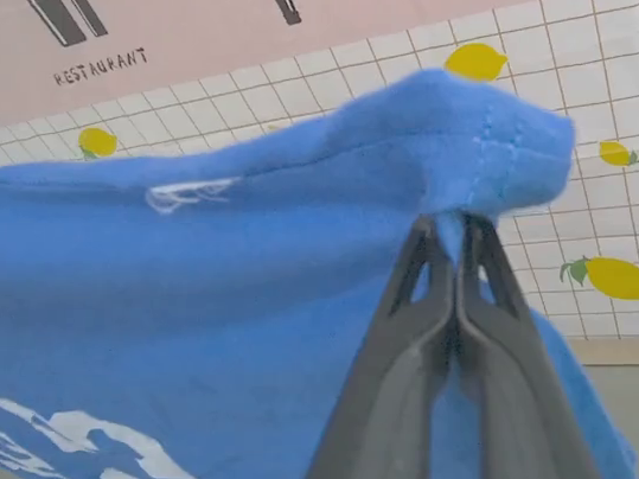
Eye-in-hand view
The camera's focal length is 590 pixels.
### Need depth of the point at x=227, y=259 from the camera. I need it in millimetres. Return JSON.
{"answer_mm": 147}

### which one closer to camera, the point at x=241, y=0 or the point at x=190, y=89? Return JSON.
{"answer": "point at x=241, y=0"}

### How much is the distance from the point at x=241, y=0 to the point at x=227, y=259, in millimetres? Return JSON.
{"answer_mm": 611}

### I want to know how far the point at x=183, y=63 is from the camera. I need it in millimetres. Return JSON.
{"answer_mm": 781}

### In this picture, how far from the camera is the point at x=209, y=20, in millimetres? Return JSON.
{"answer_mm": 720}

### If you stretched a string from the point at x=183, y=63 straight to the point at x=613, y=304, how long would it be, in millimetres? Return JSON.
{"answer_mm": 675}

